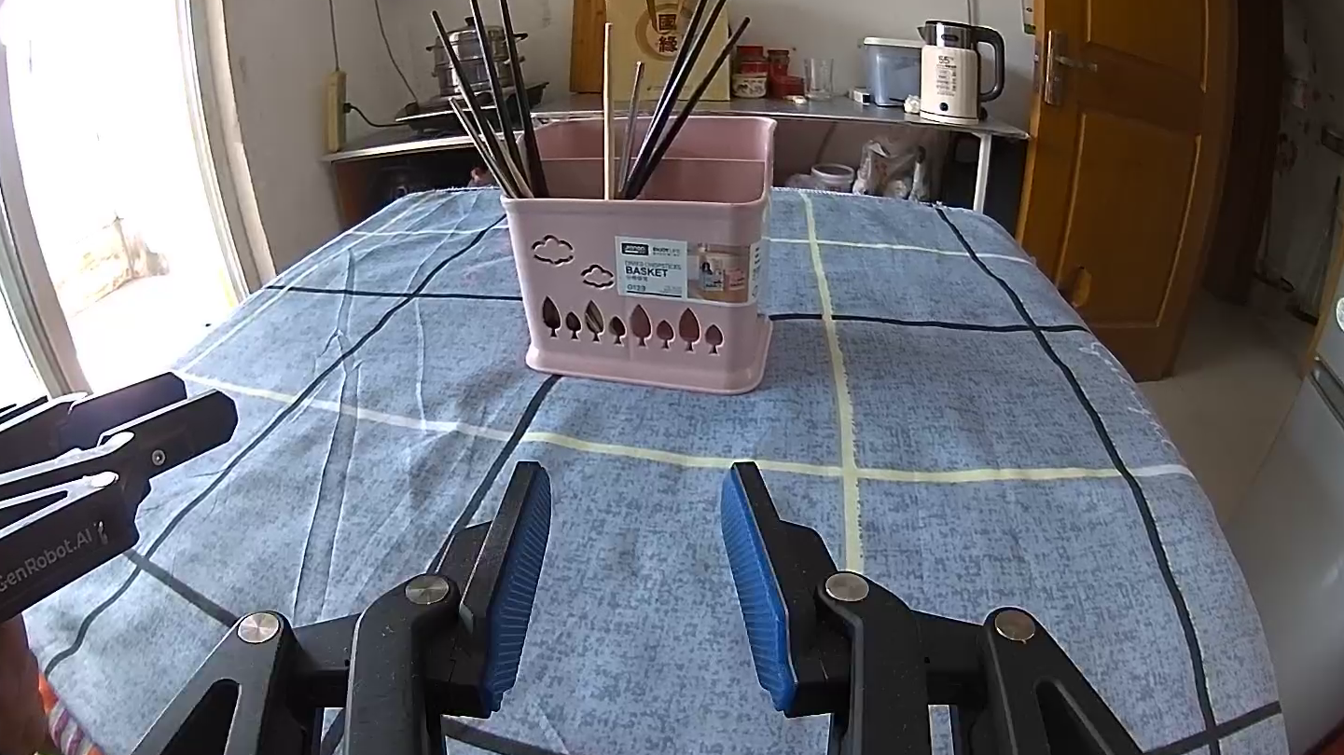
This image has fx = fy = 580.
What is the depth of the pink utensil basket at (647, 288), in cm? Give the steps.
Real span: about 13.9 cm
Edges: (513, 250), (762, 255)
Span in the image = sqrt((762 - 513)^2 + (255 - 250)^2) = 249 px
Distance = focal length * real span / span in the image = 580 * 13.9 / 249 = 32.4 cm
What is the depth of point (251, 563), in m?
0.213
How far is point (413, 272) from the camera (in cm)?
50.1
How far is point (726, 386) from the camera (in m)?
0.320
